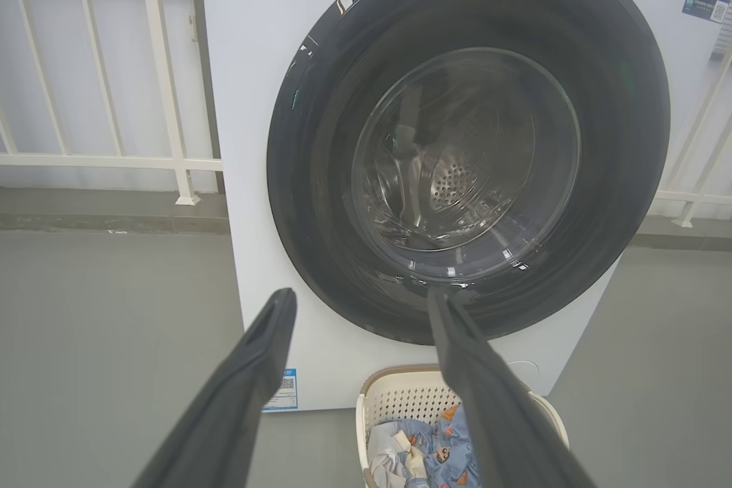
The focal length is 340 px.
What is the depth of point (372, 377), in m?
0.53
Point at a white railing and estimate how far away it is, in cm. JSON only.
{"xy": [73, 160], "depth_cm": 103.9}
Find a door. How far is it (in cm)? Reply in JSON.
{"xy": [317, 204], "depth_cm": 39.8}
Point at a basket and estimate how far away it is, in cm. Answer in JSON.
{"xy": [392, 406], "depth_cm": 57.2}
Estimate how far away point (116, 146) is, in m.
1.04
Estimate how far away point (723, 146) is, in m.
1.23
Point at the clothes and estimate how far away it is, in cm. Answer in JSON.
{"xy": [440, 448], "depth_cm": 52.7}
